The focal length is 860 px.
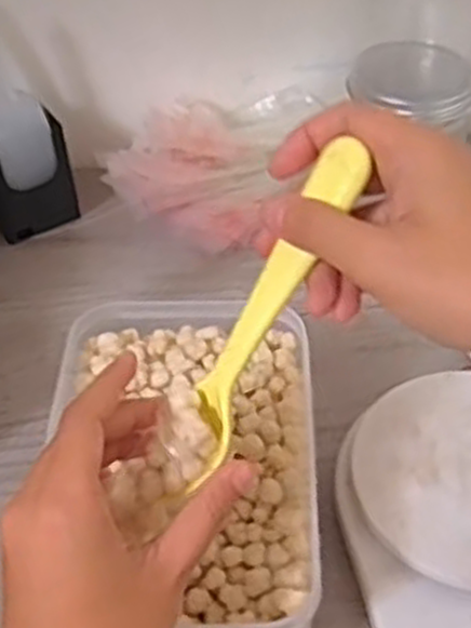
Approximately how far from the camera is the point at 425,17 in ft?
2.03

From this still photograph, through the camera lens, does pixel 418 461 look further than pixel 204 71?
No

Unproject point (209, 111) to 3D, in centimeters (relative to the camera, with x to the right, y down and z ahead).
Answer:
(-2.1, -16.6, 71.5)

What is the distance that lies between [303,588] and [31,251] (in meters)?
0.38

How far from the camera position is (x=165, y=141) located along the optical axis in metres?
0.65

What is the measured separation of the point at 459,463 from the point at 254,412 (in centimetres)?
11.9

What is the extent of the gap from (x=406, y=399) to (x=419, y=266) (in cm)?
23.9

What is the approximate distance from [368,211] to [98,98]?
433mm

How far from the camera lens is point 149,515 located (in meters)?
0.35

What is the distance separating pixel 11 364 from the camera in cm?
57.7

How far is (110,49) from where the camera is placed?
2.221 feet

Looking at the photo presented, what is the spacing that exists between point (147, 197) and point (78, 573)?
0.38 meters

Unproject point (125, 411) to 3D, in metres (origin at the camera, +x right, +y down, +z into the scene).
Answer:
(-0.044, 0.039, 0.348)

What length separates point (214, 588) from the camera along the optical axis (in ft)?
1.29

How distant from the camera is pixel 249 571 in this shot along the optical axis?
0.40 m

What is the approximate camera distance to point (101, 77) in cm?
68.7

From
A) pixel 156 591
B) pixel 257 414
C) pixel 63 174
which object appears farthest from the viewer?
pixel 63 174

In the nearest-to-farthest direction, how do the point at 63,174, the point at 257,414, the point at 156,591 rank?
the point at 156,591 → the point at 257,414 → the point at 63,174

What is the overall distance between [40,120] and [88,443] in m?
0.38

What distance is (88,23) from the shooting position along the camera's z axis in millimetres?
662

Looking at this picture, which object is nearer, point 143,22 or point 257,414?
point 257,414

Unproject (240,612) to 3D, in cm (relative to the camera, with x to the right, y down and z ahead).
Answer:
(0.2, 13.6, 38.9)
